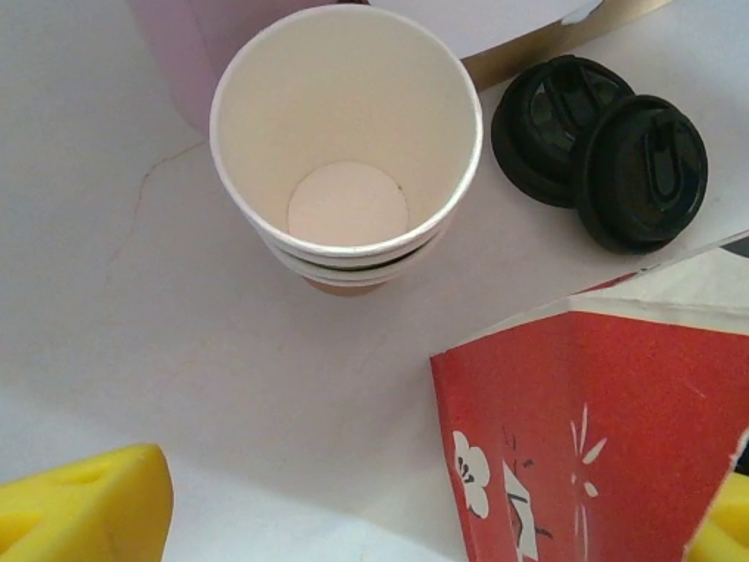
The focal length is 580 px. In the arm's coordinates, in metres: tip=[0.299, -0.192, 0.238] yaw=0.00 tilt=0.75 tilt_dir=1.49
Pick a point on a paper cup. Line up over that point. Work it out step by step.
Paper cup: pixel (348, 126)
Where the gripper would land: (345, 448)
Offset right in the image ~ 0.000 m
Offset up in the image ~ 0.139 m
Image right, in the arm's axes = (cos(yaw), sin(yaw)) = (cos(0.00), sin(0.00)) = (1.000, 0.000)
Image up, in the arm's axes = (-sin(yaw), cos(yaw)) = (0.000, 1.000)
Move = offset right * image right + offset up * image up = 0.000 * (1.000, 0.000) + 0.139 * (0.000, 1.000) = (0.000, 0.139) m
New position = tip + move = (0.299, -0.192) + (0.000, 0.139) = (0.299, -0.053) m
Distance to move = sqrt(0.000**2 + 0.139**2) = 0.139 m
Already lined up (within 0.02 m)? 0.139 >= 0.02, so no
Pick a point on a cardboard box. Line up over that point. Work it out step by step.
Cardboard box: pixel (633, 0)
Where the gripper would land: (345, 448)
Offset right in the image ~ 0.176 m
Offset up in the image ~ 0.257 m
Image right, in the arm's axes = (cos(yaw), sin(yaw)) = (cos(0.00), sin(0.00)) = (1.000, 0.000)
Image up, in the arm's axes = (-sin(yaw), cos(yaw)) = (0.000, 1.000)
Move = offset right * image right + offset up * image up = 0.176 * (1.000, 0.000) + 0.257 * (0.000, 1.000) = (0.176, 0.257) m
New position = tip + move = (0.299, -0.192) + (0.176, 0.257) = (0.475, 0.065) m
Distance to move = sqrt(0.176**2 + 0.257**2) = 0.311 m
Already lined up (within 0.02 m)? 0.311 >= 0.02, so no
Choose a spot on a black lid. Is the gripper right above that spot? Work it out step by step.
Black lid: pixel (639, 162)
Where the gripper would land: (345, 448)
Offset right in the image ~ 0.155 m
Offset up in the image ~ 0.142 m
Image right, in the arm's axes = (cos(yaw), sin(yaw)) = (cos(0.00), sin(0.00)) = (1.000, 0.000)
Image up, in the arm's axes = (-sin(yaw), cos(yaw)) = (0.000, 1.000)
Move = offset right * image right + offset up * image up = 0.155 * (1.000, 0.000) + 0.142 * (0.000, 1.000) = (0.155, 0.142) m
New position = tip + move = (0.299, -0.192) + (0.155, 0.142) = (0.454, -0.050) m
Distance to move = sqrt(0.155**2 + 0.142**2) = 0.210 m
Lined up (within 0.02 m)? 0.210 >= 0.02, so no
